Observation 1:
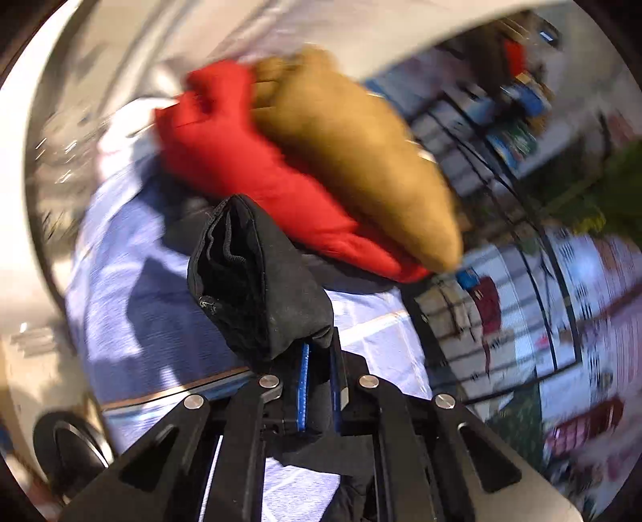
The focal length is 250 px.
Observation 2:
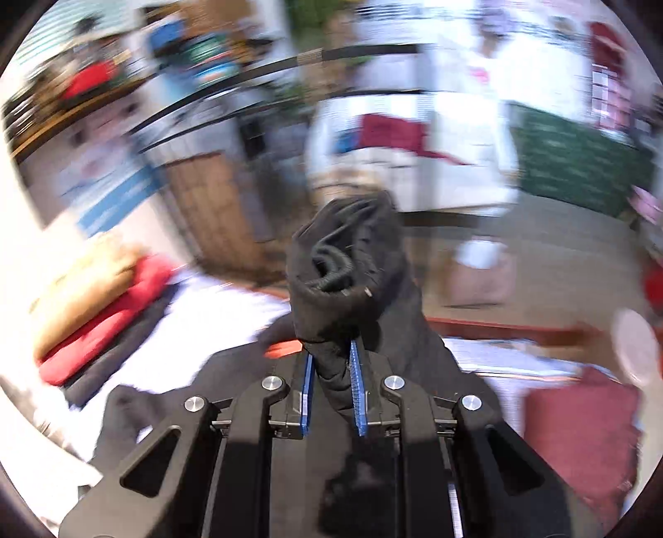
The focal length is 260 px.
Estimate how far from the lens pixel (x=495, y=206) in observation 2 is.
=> About 42.0 inches.
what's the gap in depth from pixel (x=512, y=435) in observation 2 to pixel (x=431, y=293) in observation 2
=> About 42.9 inches.
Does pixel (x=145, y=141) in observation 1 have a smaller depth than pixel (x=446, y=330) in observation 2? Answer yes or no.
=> Yes.
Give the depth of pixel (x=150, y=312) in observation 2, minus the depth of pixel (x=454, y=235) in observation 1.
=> 8.1 inches.
